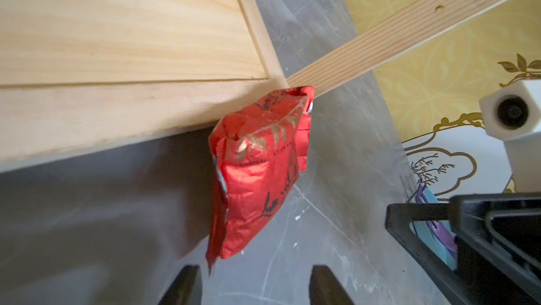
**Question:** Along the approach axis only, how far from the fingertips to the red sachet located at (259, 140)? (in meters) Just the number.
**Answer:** 0.030

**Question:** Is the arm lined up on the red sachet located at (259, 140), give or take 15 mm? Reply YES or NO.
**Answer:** NO.

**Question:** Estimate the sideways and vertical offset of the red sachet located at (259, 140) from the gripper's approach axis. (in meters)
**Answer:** 0.003 to the right, 0.035 up

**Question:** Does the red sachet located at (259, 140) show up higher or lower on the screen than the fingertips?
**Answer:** Higher.

